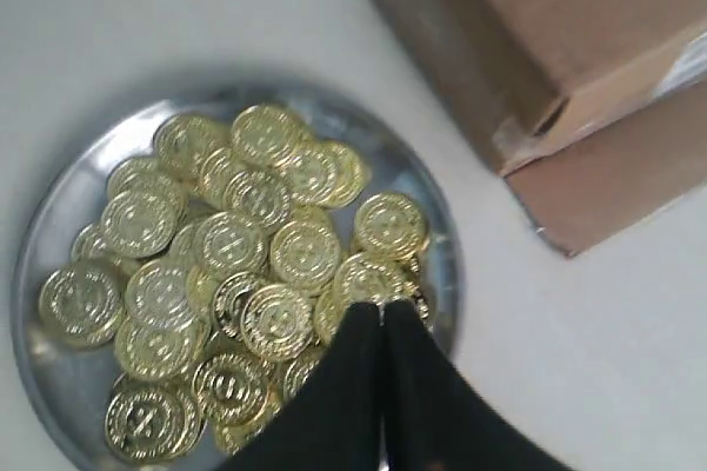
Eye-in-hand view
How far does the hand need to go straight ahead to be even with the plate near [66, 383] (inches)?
4.3 in.
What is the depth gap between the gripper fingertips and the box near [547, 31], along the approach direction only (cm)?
11.1 cm.
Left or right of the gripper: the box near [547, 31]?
Right.
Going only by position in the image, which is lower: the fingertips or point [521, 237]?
The fingertips.
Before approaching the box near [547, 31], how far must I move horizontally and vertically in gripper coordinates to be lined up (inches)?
Right by 2.4 in, then up by 2.1 in.
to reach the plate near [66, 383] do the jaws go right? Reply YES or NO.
NO.
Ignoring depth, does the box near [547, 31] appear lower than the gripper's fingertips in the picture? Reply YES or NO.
NO.
